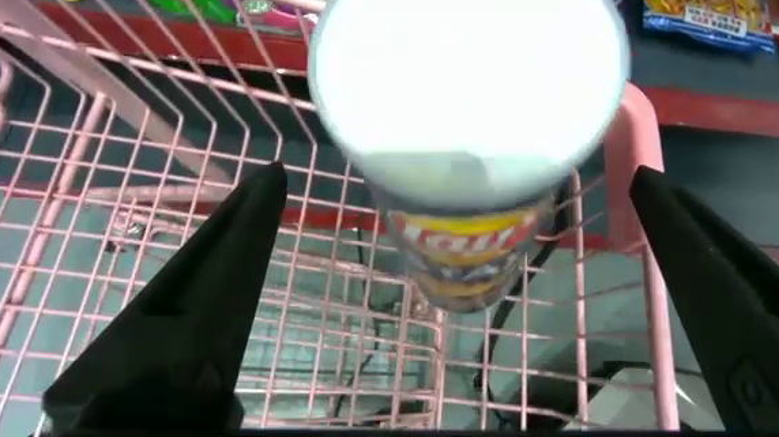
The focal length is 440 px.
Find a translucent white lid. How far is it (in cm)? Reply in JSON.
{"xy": [470, 61], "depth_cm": 10.5}
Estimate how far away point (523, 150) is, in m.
0.099
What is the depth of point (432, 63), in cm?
10.5
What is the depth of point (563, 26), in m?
0.106
